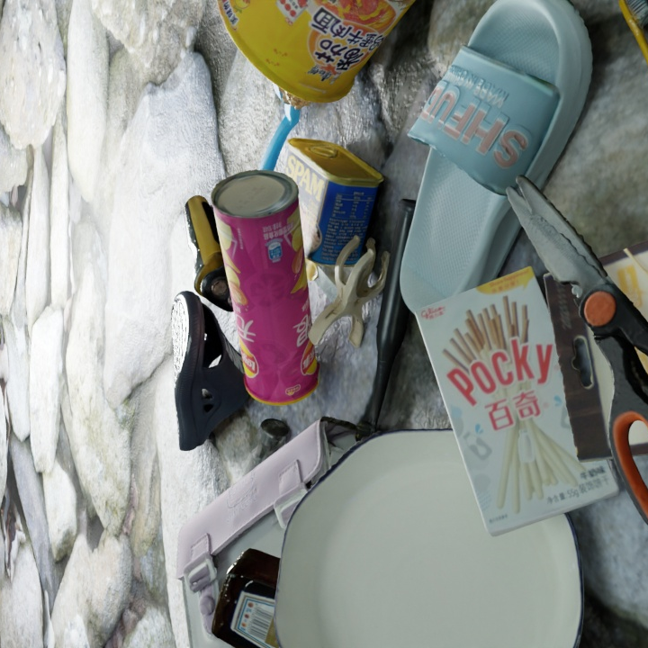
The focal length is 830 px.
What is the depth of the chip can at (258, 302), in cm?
71.1
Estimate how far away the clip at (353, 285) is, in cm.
70.7
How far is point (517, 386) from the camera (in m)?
0.519
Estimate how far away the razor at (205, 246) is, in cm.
93.1
